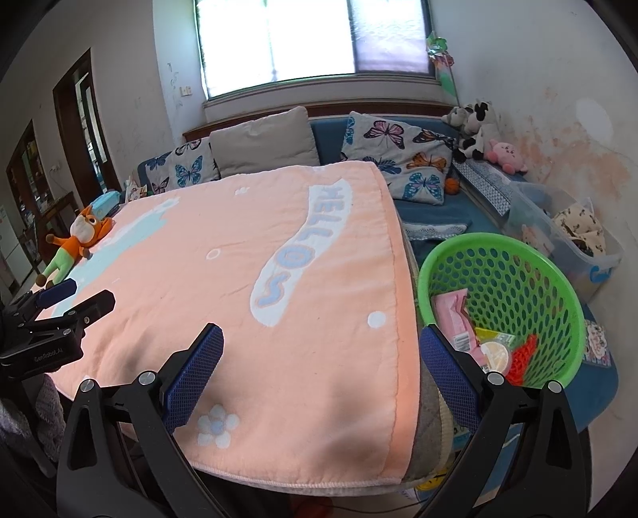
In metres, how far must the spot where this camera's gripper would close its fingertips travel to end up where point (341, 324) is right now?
0.129

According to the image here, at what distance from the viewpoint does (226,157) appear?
4.073 feet

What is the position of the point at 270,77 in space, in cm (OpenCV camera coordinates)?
(-42.8, -152.9, 165.3)

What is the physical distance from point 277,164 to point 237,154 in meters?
0.250

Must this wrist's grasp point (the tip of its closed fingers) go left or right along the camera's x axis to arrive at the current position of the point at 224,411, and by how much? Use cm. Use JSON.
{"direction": "left", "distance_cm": 9.0}

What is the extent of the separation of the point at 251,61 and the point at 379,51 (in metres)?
1.083

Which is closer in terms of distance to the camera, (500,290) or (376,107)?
(500,290)

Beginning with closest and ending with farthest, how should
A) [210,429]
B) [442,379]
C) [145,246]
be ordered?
[442,379] < [210,429] < [145,246]

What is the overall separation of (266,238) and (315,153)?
982 millimetres

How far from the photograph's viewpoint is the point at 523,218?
58.9 cm

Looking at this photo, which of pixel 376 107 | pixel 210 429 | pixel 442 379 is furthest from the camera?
pixel 376 107

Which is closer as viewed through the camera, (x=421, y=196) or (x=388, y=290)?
(x=388, y=290)

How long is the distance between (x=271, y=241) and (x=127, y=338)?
27.2 cm

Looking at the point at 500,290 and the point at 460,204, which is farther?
the point at 460,204

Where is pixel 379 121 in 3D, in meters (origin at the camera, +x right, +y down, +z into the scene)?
(0.300, -0.698, 1.107)

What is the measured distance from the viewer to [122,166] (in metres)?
1.485

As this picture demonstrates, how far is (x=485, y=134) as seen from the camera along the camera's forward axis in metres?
0.909

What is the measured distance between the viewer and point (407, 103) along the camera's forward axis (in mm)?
1331

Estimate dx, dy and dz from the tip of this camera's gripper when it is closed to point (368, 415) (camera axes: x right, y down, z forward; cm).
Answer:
(3.8, 9.5, 4.2)

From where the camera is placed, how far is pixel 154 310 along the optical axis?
0.286m

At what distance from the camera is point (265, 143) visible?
1173 mm

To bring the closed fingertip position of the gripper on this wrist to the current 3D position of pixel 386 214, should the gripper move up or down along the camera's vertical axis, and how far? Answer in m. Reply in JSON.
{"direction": "up", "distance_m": 0.110}

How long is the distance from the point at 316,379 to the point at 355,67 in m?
2.171

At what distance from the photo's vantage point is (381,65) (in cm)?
152.4

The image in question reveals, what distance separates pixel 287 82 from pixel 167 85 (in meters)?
0.963

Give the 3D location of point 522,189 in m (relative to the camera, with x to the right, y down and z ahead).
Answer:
(0.704, -0.238, 0.618)

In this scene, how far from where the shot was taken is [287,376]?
8.25 inches
